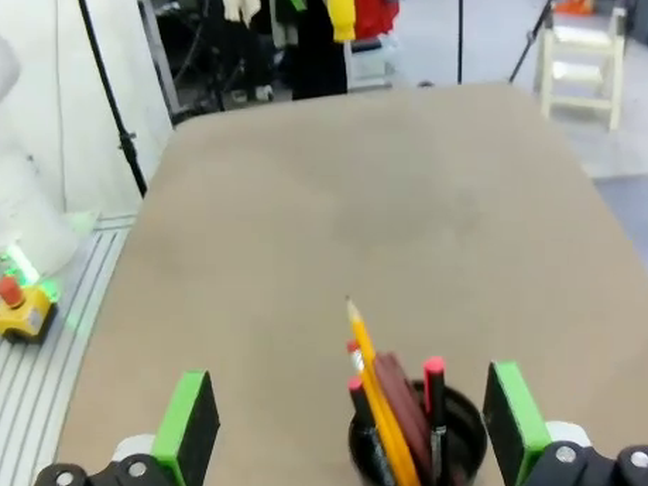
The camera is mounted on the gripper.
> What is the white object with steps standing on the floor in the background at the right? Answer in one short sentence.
It is a step stool.
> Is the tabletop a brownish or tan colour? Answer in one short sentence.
Yes, the tabletop is tan.
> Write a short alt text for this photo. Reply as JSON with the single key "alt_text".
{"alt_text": "A robot gripper's view of a bare tan table with a dark cup of writing tools near the front edge"}
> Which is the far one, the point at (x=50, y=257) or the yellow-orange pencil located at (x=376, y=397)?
The point at (x=50, y=257).
